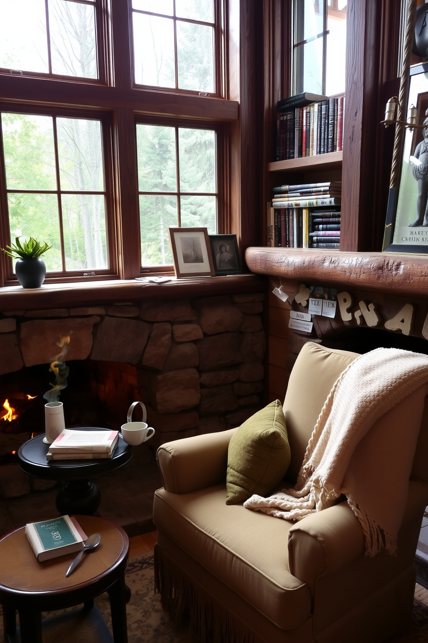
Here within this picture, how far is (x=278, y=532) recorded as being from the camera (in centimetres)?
164

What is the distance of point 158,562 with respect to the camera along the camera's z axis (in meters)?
1.97

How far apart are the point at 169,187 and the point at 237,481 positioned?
1849 mm

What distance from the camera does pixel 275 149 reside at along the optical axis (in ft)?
10.1

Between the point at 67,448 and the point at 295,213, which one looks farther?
the point at 295,213

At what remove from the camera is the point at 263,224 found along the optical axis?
3.18 metres

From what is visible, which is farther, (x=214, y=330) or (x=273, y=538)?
(x=214, y=330)

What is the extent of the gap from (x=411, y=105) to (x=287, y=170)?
945 mm

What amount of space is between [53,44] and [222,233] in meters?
1.38

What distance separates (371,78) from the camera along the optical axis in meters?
2.35

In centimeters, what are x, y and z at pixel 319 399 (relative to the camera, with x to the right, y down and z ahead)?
(40, 30, 195)

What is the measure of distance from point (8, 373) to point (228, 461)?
161cm

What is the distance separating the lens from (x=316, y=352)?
2.07m

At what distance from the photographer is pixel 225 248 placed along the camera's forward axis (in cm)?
312

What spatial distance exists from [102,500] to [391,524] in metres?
1.63

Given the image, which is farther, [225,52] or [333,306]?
[225,52]

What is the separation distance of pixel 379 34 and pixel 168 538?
2342 millimetres

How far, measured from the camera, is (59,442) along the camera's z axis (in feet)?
6.64

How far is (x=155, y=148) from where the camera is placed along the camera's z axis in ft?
9.78

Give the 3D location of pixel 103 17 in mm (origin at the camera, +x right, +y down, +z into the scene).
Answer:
(-587, -1620, 2742)

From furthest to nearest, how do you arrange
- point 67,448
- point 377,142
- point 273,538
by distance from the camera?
point 377,142 > point 67,448 > point 273,538

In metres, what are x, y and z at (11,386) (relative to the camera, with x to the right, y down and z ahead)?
(-1.15, 0.37, 2.92)

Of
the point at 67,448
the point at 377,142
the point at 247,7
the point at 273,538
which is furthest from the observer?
the point at 247,7
